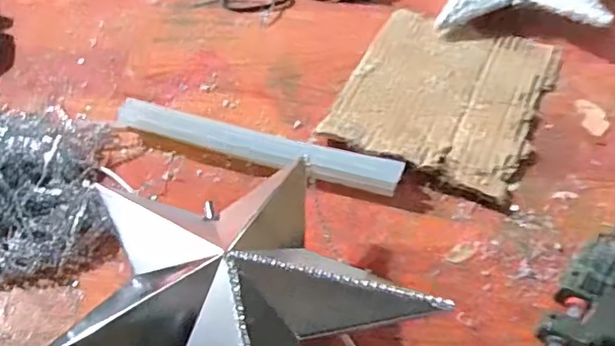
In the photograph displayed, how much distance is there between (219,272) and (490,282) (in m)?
0.24

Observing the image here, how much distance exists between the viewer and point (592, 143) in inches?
22.70

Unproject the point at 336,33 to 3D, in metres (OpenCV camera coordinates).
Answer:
(0.031, -0.167, 0.706)

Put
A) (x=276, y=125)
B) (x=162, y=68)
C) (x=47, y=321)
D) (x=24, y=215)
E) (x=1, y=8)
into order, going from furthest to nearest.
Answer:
(x=1, y=8) > (x=162, y=68) > (x=276, y=125) > (x=24, y=215) > (x=47, y=321)

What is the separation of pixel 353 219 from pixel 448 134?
0.467 ft

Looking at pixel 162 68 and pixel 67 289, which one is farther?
pixel 162 68

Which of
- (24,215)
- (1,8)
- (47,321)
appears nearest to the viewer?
(47,321)

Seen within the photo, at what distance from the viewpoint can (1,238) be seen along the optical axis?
0.44 meters

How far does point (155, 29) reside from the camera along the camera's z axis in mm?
695

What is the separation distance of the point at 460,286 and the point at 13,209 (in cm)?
37.9

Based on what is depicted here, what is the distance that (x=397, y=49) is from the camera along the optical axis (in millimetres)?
658

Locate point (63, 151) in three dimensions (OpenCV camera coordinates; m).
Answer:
(-0.228, -0.021, 0.496)

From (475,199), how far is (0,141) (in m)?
0.43

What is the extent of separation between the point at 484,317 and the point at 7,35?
2.069 feet

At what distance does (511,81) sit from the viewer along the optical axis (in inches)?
24.70

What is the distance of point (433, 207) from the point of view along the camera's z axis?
20.02 inches

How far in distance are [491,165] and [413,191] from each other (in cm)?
7.9

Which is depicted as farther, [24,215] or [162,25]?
[162,25]

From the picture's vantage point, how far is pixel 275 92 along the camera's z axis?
24.50 inches

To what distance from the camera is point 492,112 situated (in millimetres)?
590

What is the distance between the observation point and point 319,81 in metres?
0.65

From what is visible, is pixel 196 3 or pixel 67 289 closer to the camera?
pixel 67 289

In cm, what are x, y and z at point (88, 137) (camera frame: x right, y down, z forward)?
(-21.7, -3.6, 52.9)
